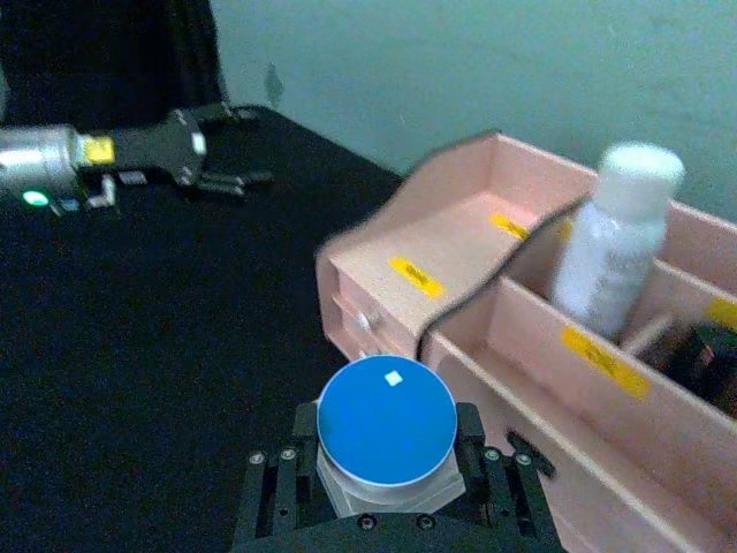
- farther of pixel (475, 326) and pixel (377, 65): pixel (377, 65)
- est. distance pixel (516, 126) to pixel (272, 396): 0.349 m
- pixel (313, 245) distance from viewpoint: 0.501 m
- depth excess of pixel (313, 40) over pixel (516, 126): 0.210 m
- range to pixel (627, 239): 0.225 m
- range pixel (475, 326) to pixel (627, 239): 0.105 m
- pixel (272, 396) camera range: 0.345 m
